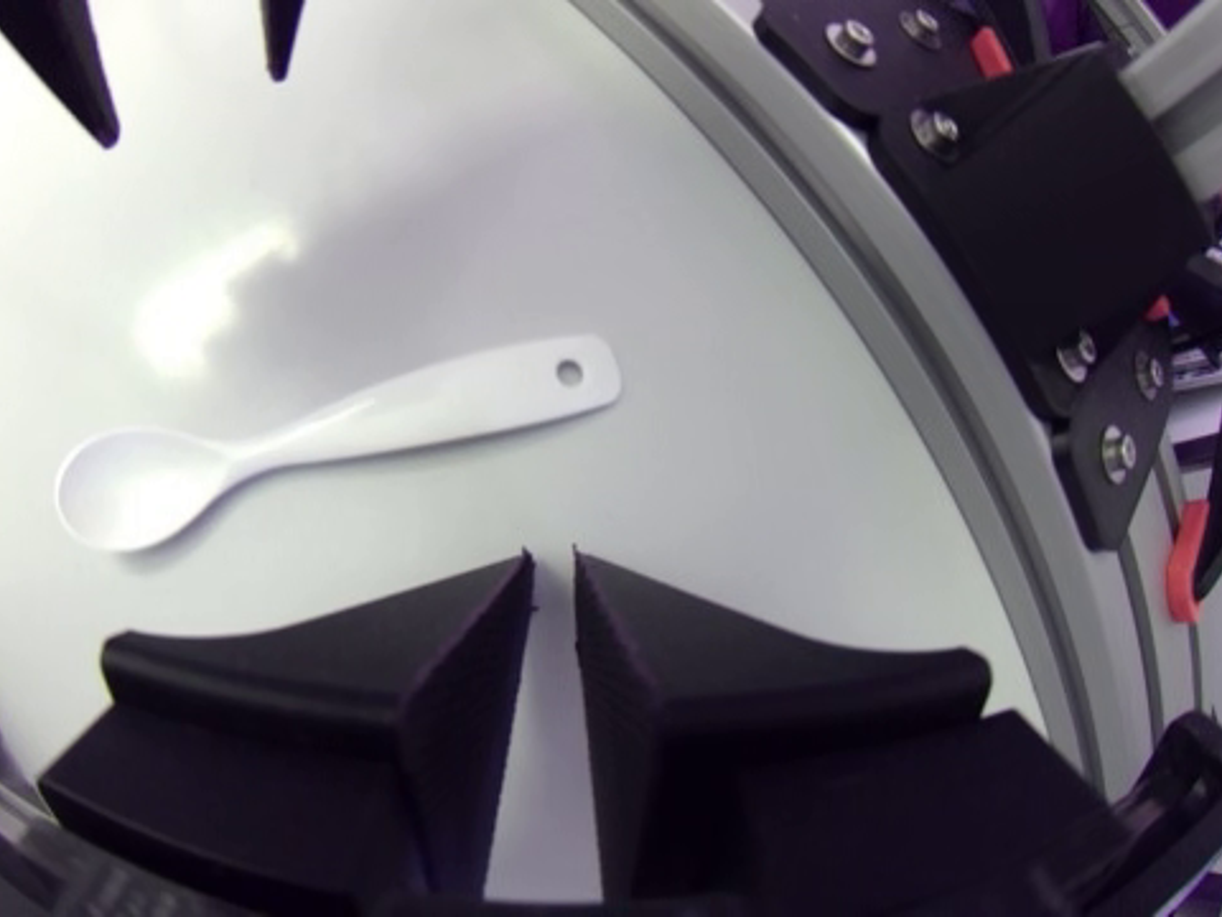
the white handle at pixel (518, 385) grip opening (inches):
0.6
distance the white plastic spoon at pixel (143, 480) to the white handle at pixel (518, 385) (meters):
0.090
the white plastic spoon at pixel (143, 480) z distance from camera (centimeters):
10.5
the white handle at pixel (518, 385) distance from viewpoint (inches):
4.9
